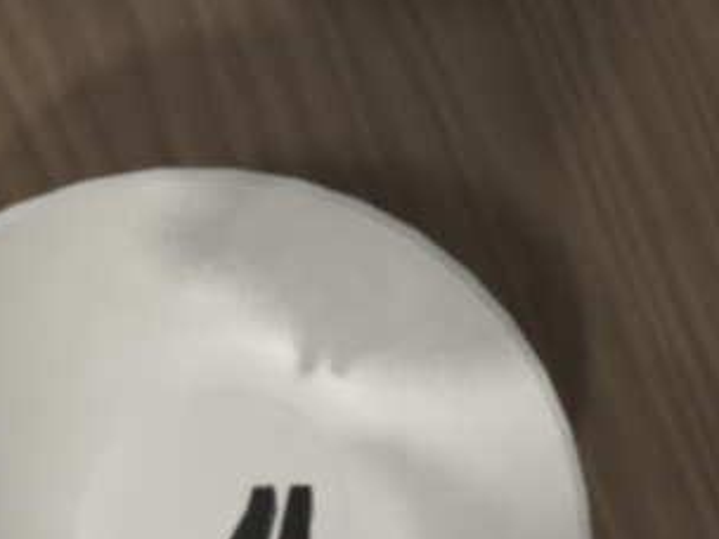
Q1. Distance from the spot at pixel <152, 351> to the bowl located at <131, 443>? Answer in meters. Roughly is fine.
A1. 0.03

Q2. What's the front-to-back distance from the spot at pixel <261, 180> to the bowl located at <131, 443>, relative to the camera? Answer in meters. Roughly is fine.
A2. 0.03

Q3. Estimate the distance between the camera and the spot at pixel <152, 351>. Answer in meters. Roughly is fine.
A3. 0.19

Q4. Guess how far the spot at pixel <521, 143> is from the lens. Answer in meters. Roughly is fine.
A4. 0.23

Q5. The spot at pixel <17, 152> is how far from the camera? Answer in meters. Roughly is fine.
A5. 0.20

Q6. In the actual world, the spot at pixel <370, 507> is how far from the spot at pixel <308, 135>? Answer in meters. Roughly is fine.
A6. 0.12

Q7. Distance between the spot at pixel <17, 152> and the spot at pixel <393, 74> please
Answer in meters. Roughly is fine.
A7. 0.12

Q8. depth of the spot at pixel <393, 74>
Answer in meters. Roughly is fine.
A8. 0.23

